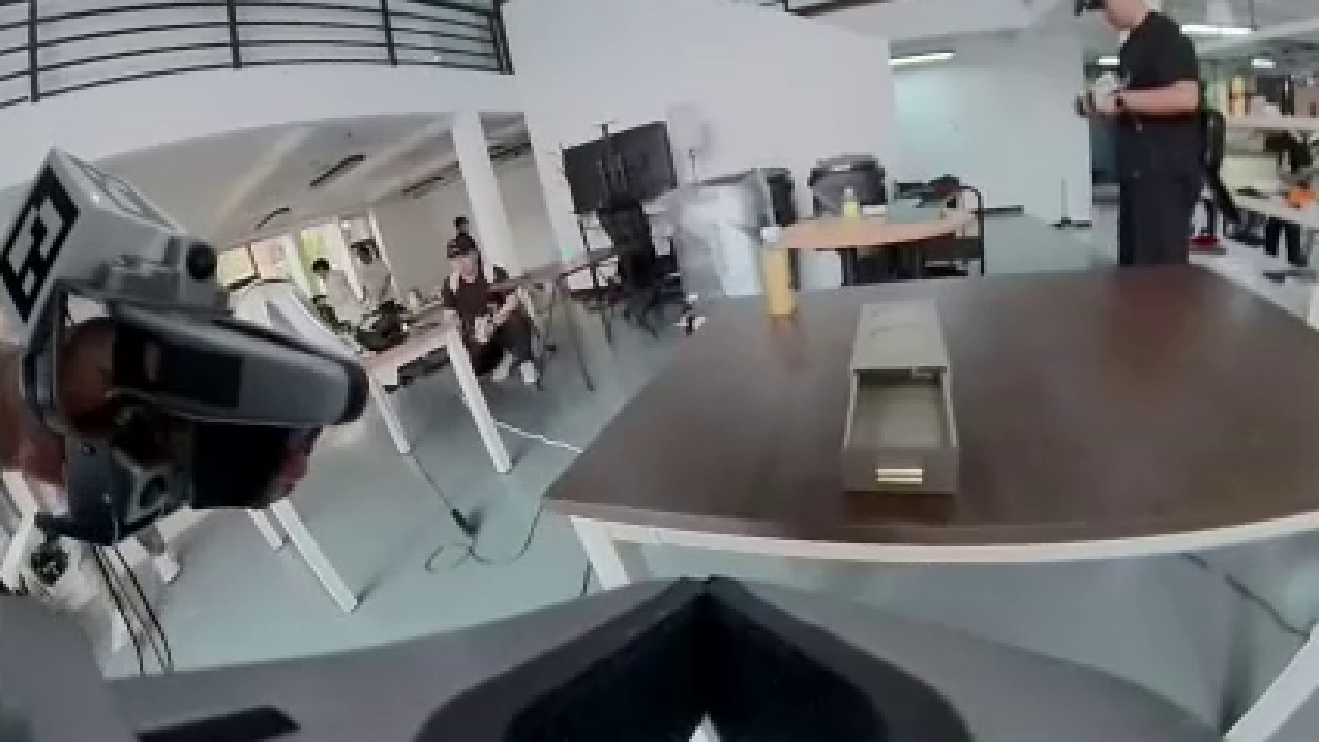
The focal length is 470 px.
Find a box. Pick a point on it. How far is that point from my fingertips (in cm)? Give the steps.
Where the fingertips would meet: at (675, 574), depth ≈ 10.7 cm
Box: at (901, 395), depth ≈ 55.7 cm
Forward = object depth - fingertip depth = 55.7 - 10.7 = 45.0 cm
Right of the fingertips ≈ 25.2 cm
Down from the fingertips ≈ -0.1 cm
Straight-line distance = √(forward² + right² + down²) = √(45.0² + 25.2² + (-0.1)²) = 51.6 cm
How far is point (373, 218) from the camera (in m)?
6.21
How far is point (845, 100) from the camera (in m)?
3.86
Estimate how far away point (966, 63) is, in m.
5.21
